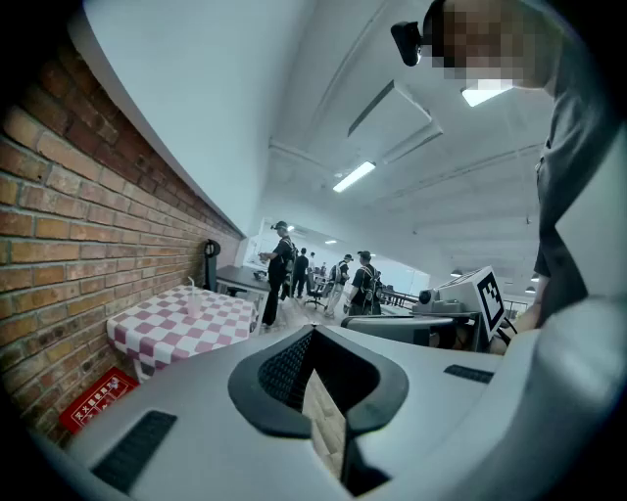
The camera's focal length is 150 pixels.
What's the depth of the cup at (193, 305) in this frame? Report lengths in centimetres.

Approximately 63.0 cm

Estimate the distance between the camera and point (410, 337). Report lengths in centimetres.

Approximately 10.0 cm

how far apart point (386, 149) and the cup at (193, 305)
Report lengths in centimetres.

Approximately 245.4 cm

Which is the far one, point (386, 149) or point (201, 237)?

Point (386, 149)

